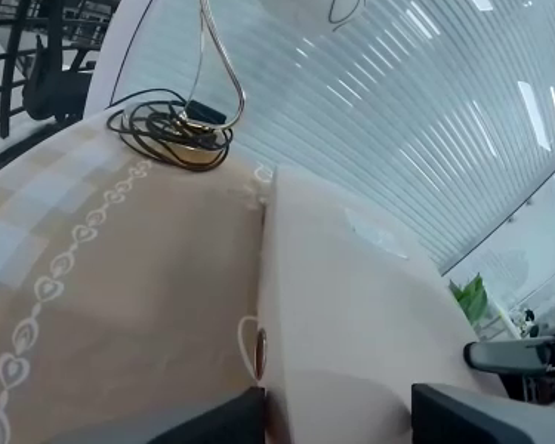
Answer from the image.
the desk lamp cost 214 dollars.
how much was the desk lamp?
214 dollars

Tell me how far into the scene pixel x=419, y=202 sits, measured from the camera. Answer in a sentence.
The estimated depth of pixel x=419, y=202 from the camera is 21.6 inches.

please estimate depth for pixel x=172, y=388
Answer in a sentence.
From the viewpoint of this photo, pixel x=172, y=388 is 4.1 inches away.

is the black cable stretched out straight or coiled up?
it's coiled up in a loose bundle.

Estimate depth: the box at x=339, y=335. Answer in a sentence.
The depth of the box at x=339, y=335 is 3.7 inches.

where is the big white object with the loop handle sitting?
it's on the patterned tablecloth.

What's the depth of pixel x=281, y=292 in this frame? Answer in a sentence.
The camera's distance to pixel x=281, y=292 comes out to 4.3 inches.

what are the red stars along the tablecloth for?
they're white hearts, not red stars

